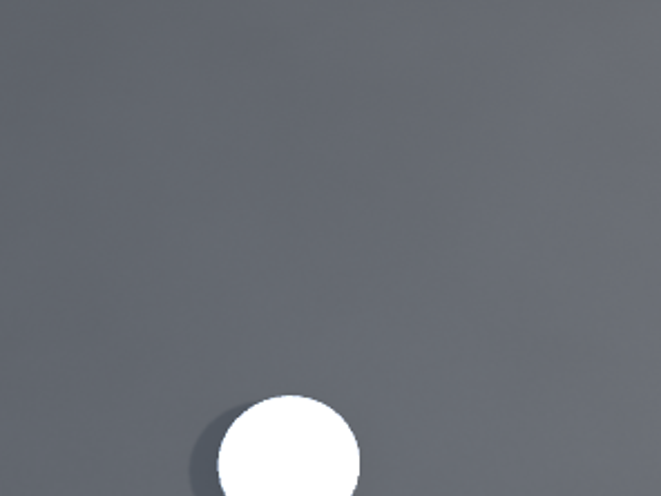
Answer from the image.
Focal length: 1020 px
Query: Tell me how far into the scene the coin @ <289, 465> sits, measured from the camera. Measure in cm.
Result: Approx. 14.3 cm.
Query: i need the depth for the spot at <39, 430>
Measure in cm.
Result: Approx. 15.0 cm.
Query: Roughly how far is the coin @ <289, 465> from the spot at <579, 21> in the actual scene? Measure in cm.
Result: Approx. 10.4 cm.
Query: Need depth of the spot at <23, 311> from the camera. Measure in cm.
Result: Approx. 16.1 cm.
